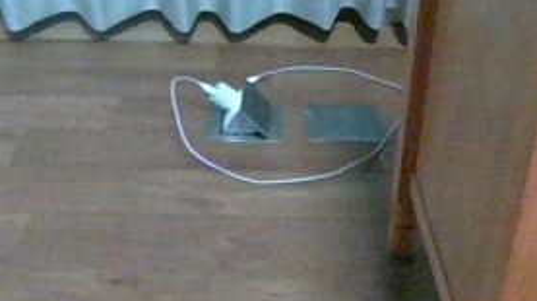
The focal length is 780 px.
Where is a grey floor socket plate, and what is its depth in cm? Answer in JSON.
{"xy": [332, 123], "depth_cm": 124.4}
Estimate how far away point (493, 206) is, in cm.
52.6
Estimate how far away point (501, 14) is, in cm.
50.8
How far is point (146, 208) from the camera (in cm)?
103.4
